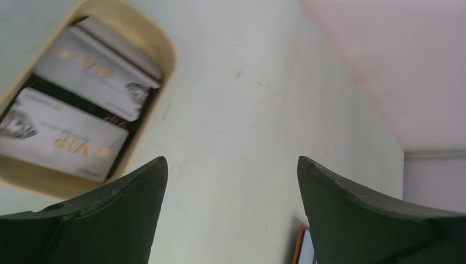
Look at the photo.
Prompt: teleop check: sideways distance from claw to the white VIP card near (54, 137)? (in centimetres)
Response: 15.0 cm to the left

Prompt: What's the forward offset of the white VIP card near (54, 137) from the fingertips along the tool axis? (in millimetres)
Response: 41 mm

